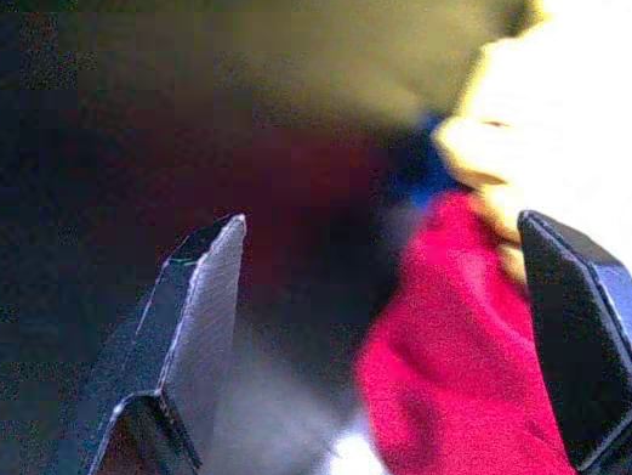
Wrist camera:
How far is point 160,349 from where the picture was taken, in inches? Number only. 3
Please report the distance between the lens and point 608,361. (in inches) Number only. 3
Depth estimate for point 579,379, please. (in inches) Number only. 3
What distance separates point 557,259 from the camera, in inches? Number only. 4
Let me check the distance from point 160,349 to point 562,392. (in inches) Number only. 3
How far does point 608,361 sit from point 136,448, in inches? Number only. 3
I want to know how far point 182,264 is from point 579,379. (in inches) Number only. 3
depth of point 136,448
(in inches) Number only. 3
